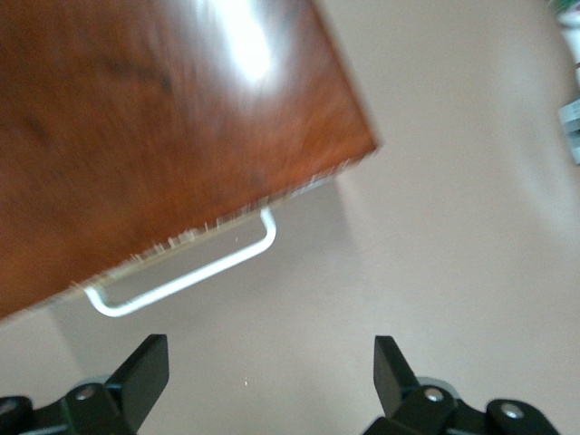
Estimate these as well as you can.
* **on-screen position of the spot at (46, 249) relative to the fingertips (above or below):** above
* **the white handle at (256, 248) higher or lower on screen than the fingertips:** higher
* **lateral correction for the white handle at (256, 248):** left
